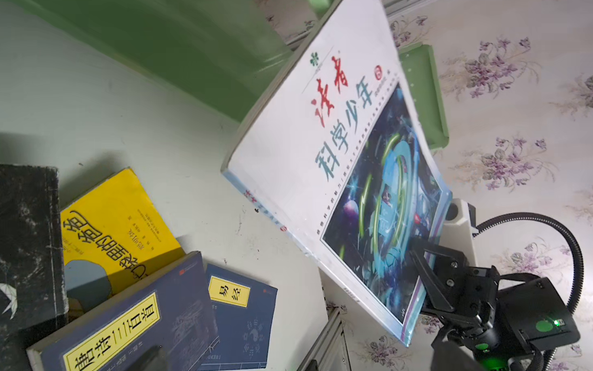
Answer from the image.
As for pixel (271, 334) and pixel (234, 338), the farther away is pixel (271, 334).
Pixel (158, 147) appears at a camera distance of 37.6 cm.
As for pixel (540, 238) and pixel (38, 306), the farther away is pixel (540, 238).
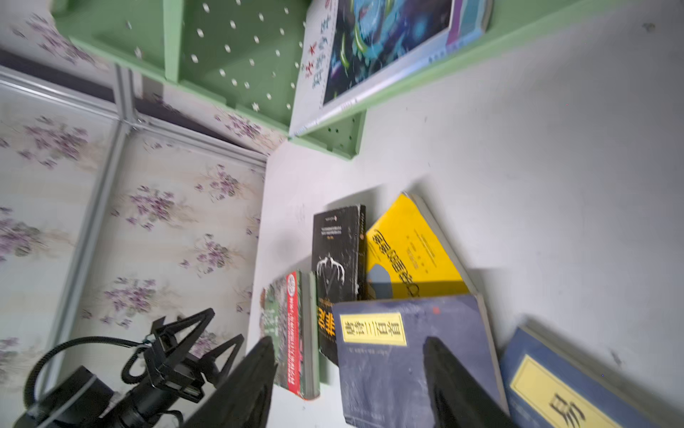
As for pixel (341, 240) and pixel (422, 395), the farther away is pixel (341, 240).
Pixel (392, 319) appears at a camera distance of 26.4 cm.
As for pixel (442, 346) and pixel (175, 303), the farther away is pixel (175, 303).
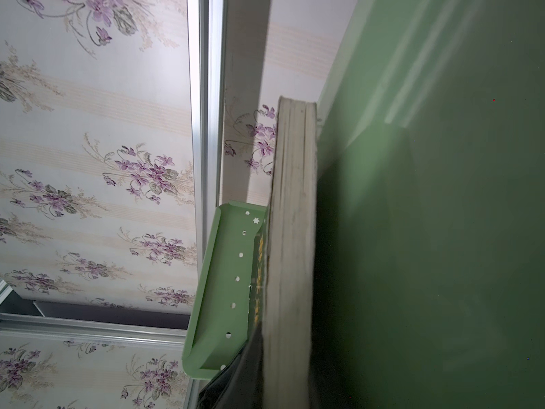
As for pixel (83, 383) and pixel (267, 383), the farther away is pixel (83, 383).
Pixel (113, 366) appears at a camera distance of 66.2 cm.
As for pixel (46, 129) and pixel (280, 91), the farther away is pixel (46, 129).
